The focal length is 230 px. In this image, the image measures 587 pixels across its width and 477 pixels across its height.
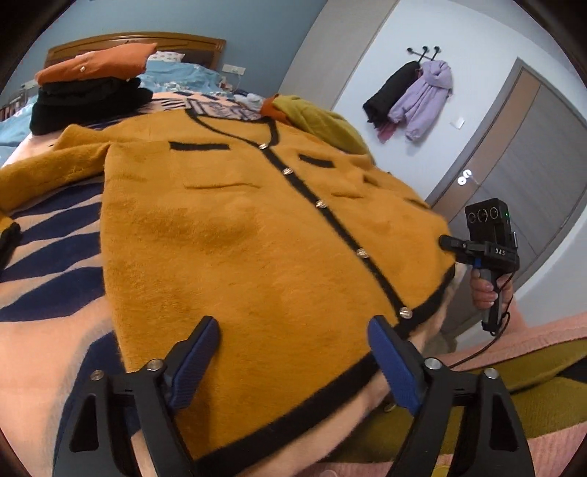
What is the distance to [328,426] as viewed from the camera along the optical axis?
106 mm

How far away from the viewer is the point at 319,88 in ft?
5.788

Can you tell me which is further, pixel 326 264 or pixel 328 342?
pixel 326 264

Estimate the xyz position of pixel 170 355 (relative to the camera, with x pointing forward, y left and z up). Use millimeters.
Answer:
(78, 52, -40)

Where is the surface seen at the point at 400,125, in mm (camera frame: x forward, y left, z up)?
(1348, -795, 1000)

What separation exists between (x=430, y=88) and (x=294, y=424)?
5.885 feet

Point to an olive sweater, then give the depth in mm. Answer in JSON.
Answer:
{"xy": [323, 124], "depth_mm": 528}

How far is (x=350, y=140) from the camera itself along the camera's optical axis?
0.586 meters

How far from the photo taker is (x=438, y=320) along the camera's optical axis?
0.751 ft

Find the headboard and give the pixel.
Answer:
(135, 38)

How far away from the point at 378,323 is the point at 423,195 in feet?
5.349

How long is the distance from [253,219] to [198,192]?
0.188ft

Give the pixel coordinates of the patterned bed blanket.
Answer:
(51, 257)

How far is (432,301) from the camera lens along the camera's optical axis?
21.1cm

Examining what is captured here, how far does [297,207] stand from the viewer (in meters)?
0.223

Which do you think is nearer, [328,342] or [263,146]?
[328,342]

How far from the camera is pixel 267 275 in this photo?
0.151m

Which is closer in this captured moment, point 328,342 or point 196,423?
point 196,423

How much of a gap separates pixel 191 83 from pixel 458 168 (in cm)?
190.5

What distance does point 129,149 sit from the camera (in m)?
0.167
